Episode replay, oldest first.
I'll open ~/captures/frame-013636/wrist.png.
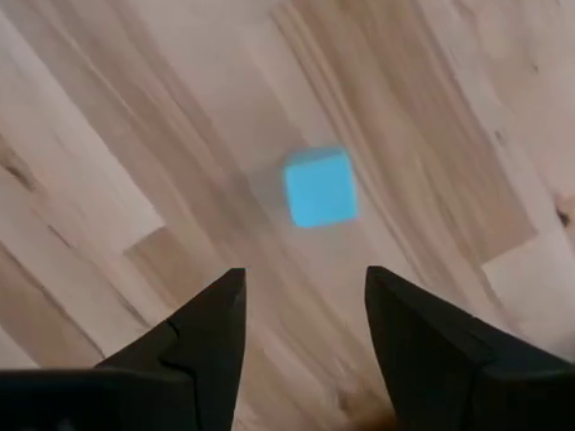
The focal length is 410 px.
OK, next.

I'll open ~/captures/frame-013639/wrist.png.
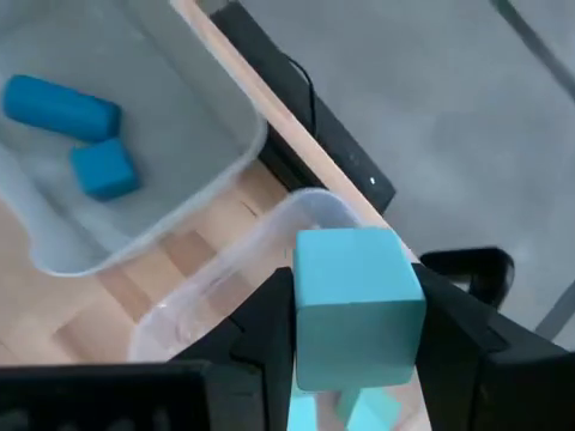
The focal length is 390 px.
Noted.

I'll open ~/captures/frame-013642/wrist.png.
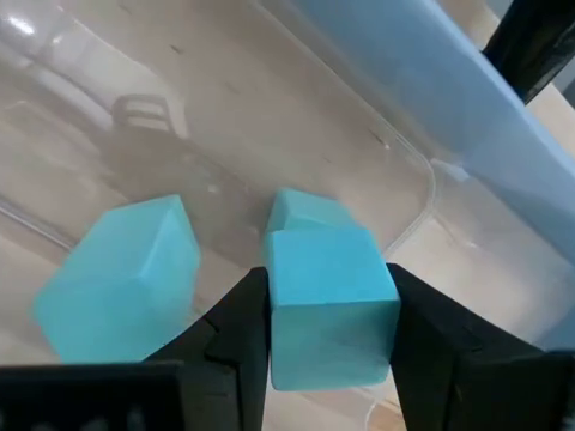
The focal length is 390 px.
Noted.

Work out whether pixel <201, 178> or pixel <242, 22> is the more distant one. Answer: Pixel <201, 178>.
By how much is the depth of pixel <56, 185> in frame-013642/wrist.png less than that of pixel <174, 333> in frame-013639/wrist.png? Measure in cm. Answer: 12.5 cm.
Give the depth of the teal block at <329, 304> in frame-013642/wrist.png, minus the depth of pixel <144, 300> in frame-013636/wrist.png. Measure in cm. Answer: -15.7 cm.
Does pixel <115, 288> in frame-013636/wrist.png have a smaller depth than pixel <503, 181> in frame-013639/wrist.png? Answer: Yes.
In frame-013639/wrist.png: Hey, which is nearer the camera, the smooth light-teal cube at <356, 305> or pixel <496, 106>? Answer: The smooth light-teal cube at <356, 305>.
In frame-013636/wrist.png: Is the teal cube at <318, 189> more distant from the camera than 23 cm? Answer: No.
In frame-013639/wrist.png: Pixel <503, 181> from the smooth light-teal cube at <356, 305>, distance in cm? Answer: 140.4 cm.
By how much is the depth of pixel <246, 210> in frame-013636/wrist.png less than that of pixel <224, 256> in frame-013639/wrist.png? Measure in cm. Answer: 6.9 cm.
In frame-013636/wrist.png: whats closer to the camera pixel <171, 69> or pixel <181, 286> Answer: Pixel <171, 69>.
